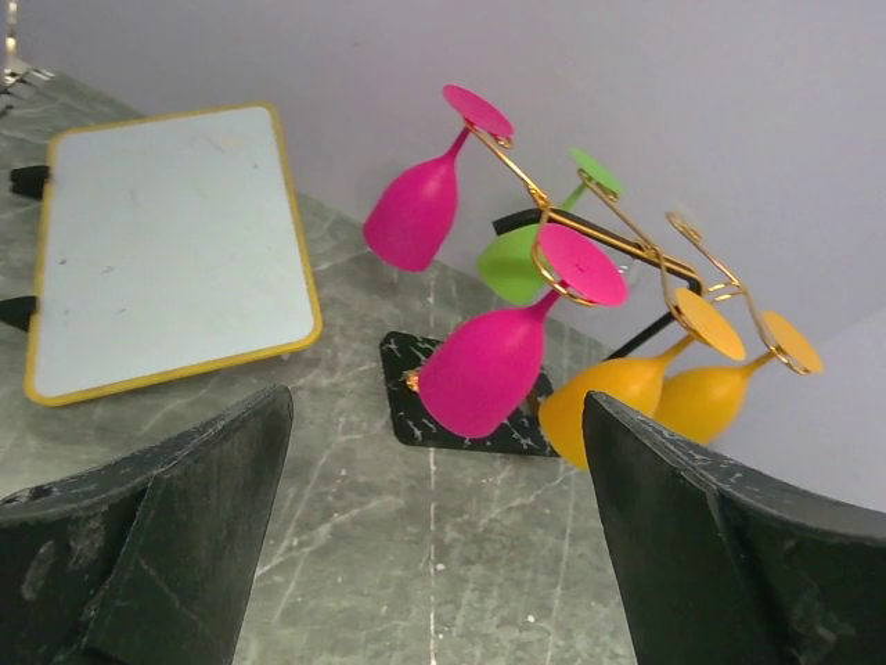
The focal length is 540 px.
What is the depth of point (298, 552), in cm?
44.5
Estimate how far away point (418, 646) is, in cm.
45.6
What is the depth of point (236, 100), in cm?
63.7
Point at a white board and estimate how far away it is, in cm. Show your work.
Position in the image: (173, 270)
Edge pixels: (38, 274), (297, 218)
Size in the image = sqrt((297 - 38)^2 + (274 - 218)^2) = 265 px
True size: about 20.9 cm
Distance = focal length * true size / size in the image = 540 * 20.9 / 265 = 42.6 cm
